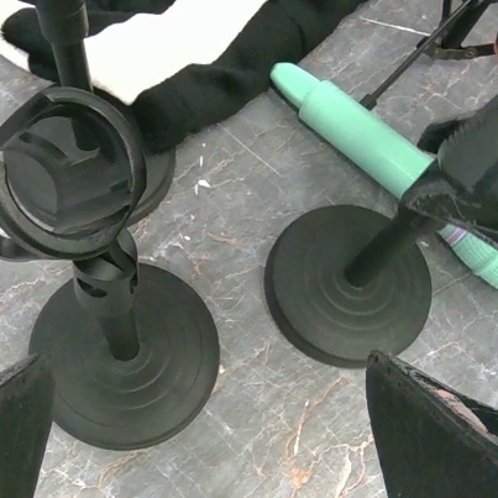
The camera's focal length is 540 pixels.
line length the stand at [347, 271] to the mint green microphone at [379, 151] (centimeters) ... 9
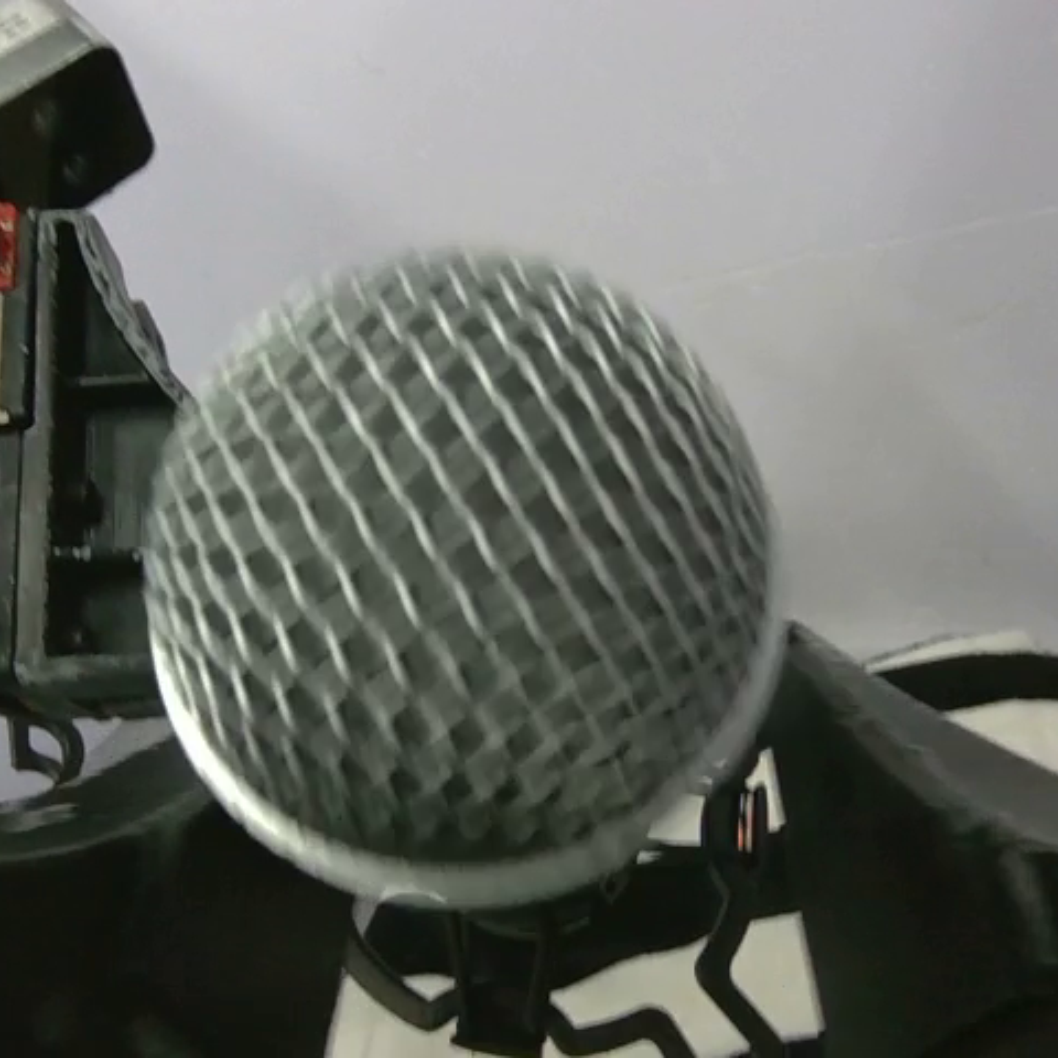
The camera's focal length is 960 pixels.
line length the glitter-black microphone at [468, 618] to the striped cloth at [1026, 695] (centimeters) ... 45
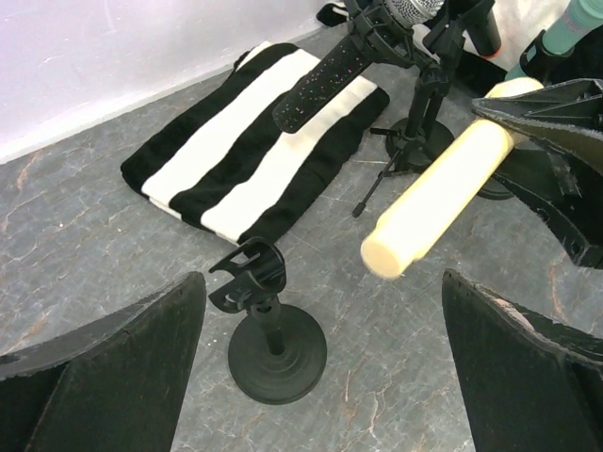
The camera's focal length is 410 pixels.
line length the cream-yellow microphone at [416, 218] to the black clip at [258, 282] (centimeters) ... 12
